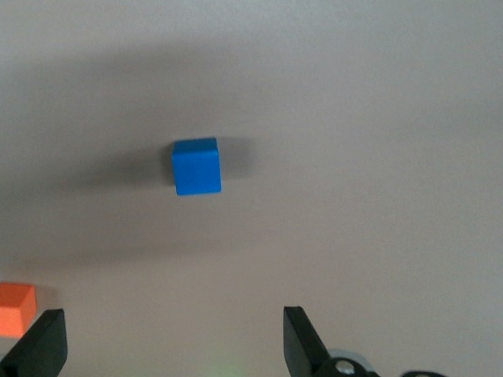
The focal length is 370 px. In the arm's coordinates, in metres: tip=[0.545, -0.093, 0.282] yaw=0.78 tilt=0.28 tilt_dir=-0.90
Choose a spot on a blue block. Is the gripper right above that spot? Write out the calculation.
Blue block: pixel (195, 160)
Spot straight below the gripper: (194, 133)
Gap right in the picture ≈ 0.002 m
Gap up in the picture ≈ -0.016 m
Picture right, in the arm's axes = (cos(yaw), sin(yaw)) = (cos(0.78), sin(0.78)) = (0.711, 0.703)
Picture up, in the arm's axes = (-sin(yaw), cos(yaw)) = (-0.703, 0.711)
Move = gap right · picture right + gap up · picture up = 0.002 · (0.711, 0.703) + (-0.016) · (-0.703, 0.711) = (0.013, -0.010) m
New position = tip + move = (0.545, -0.093) + (0.013, -0.010) = (0.558, -0.103) m
Distance to move = √(0.013² + (-0.010)²) = 0.016 m
Lined up (within 0.02 m)? 0.016 < 0.02, so yes
